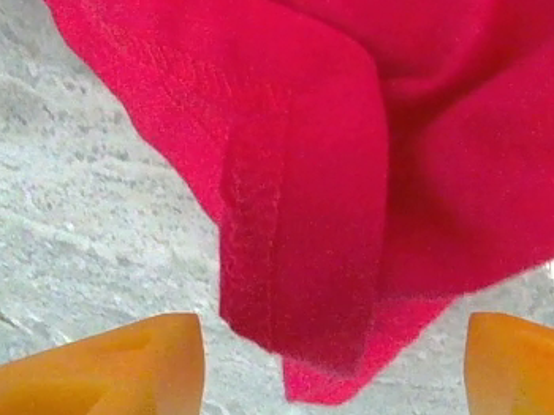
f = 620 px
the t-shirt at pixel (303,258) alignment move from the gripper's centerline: Left by 0.5 centimeters, up by 0.5 centimeters.
